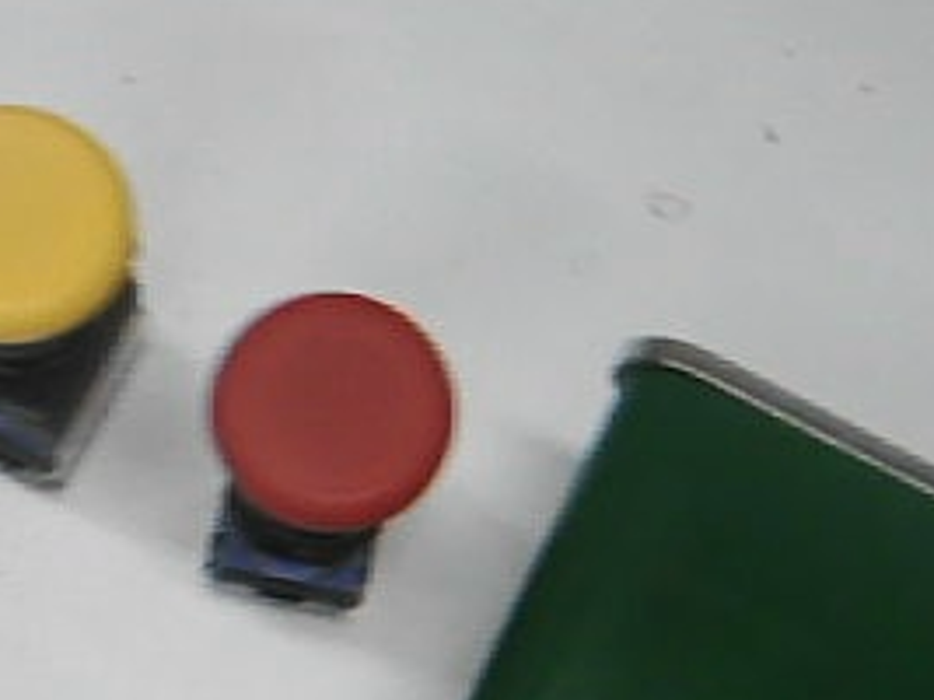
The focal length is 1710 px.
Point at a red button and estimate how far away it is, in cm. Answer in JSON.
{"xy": [334, 397], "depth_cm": 26.5}
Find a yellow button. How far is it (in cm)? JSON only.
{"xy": [8, 225], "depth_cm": 26.1}
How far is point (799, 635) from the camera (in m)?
0.275
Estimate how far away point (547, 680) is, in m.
0.267
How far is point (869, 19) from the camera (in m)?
0.391
